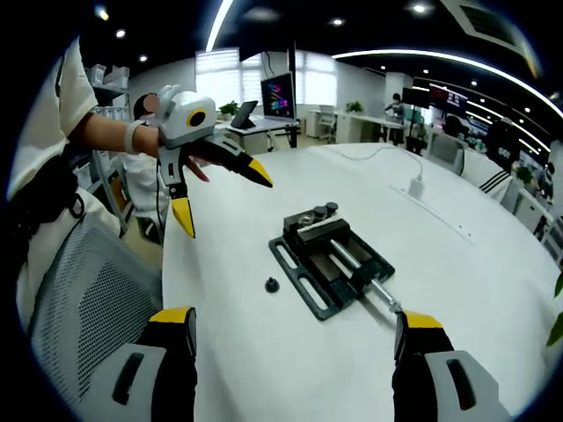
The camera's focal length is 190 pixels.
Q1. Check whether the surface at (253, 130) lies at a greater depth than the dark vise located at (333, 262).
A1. yes

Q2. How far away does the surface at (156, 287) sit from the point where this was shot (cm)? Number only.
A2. 22.8

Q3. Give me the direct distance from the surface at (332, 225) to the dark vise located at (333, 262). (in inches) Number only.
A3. 2.2

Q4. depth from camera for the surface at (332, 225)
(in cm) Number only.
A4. 26.0

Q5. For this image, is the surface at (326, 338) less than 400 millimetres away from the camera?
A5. yes

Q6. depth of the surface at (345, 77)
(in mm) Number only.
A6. 3685

